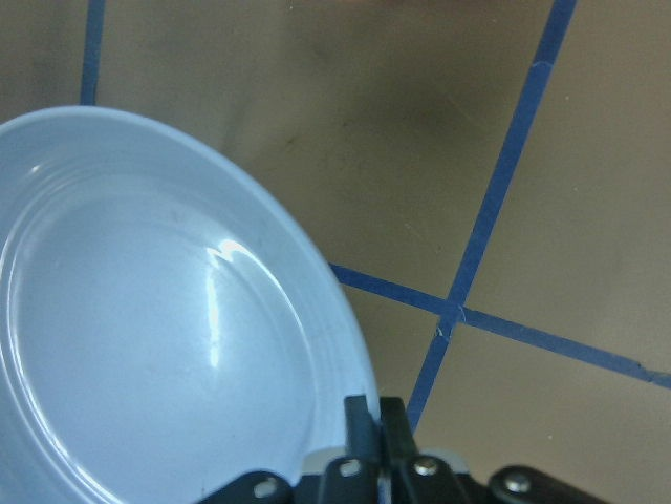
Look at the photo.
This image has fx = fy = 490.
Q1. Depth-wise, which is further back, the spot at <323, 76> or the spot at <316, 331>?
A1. the spot at <323, 76>

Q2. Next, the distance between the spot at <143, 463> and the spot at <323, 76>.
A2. 0.198 meters

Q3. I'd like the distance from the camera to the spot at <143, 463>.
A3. 0.185 meters

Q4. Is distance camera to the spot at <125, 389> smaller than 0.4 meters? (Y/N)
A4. Y

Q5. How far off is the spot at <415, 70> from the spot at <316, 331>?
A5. 0.151 meters

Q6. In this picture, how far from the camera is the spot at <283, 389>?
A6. 0.172 meters

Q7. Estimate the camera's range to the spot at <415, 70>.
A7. 0.246 meters

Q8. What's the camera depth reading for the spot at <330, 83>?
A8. 0.256 meters

